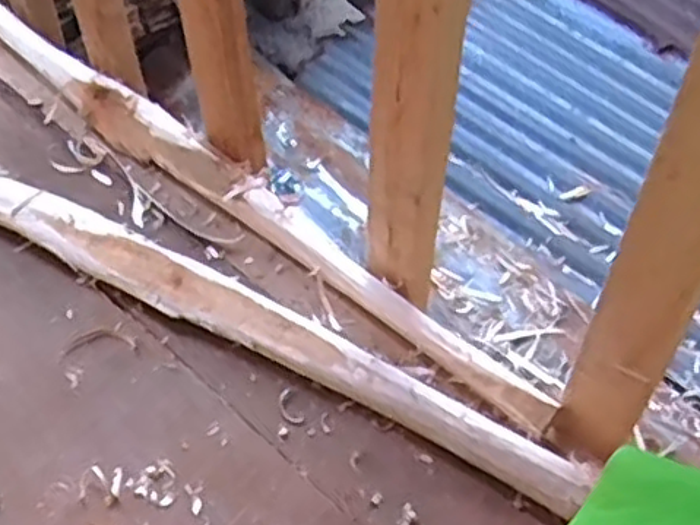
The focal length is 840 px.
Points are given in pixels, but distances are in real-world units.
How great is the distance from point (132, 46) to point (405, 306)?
0.420 meters

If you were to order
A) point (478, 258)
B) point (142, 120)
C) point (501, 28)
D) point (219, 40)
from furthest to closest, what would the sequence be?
point (501, 28) > point (478, 258) > point (142, 120) > point (219, 40)

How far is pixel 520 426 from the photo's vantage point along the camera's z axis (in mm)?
634

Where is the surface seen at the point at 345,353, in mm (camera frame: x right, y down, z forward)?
(-3, 70, 649)

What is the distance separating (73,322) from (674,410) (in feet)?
2.904

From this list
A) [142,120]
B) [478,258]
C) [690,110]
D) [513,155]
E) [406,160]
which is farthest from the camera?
[513,155]

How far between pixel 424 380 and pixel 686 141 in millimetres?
297

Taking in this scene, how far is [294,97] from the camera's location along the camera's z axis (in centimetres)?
153.2

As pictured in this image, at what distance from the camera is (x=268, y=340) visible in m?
0.657

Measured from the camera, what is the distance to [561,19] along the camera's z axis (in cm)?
178.7

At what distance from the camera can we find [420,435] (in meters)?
0.631

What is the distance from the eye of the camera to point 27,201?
754 millimetres

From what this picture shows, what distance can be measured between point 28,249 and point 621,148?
1.189 meters

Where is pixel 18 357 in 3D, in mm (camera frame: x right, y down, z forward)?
(-265, 76, 679)

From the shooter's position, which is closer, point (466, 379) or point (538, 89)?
point (466, 379)

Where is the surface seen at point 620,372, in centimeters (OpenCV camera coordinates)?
(19.0, 7.7, 58.6)

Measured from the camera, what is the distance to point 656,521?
0.425 metres

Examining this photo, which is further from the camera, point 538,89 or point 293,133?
point 538,89

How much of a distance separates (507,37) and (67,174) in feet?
3.844

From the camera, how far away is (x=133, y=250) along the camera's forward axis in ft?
2.324

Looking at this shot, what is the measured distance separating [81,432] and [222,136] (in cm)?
28.9

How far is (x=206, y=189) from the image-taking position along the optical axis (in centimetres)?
79.4

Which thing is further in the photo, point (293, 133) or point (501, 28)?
point (501, 28)
